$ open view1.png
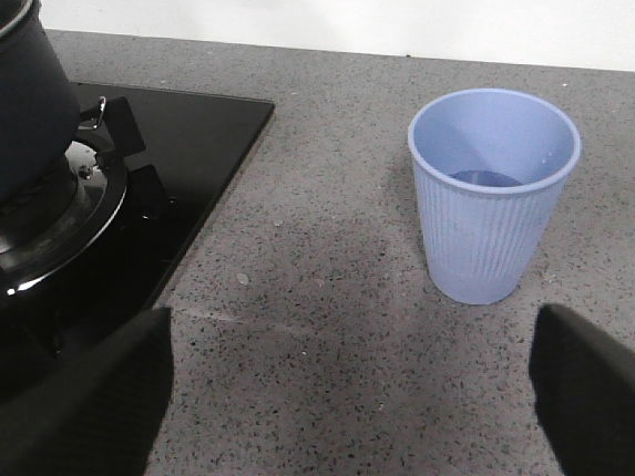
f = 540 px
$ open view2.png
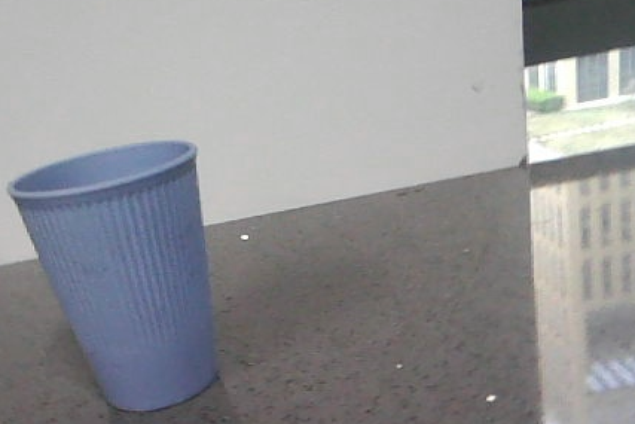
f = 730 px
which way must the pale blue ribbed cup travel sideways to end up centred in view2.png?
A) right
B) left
A
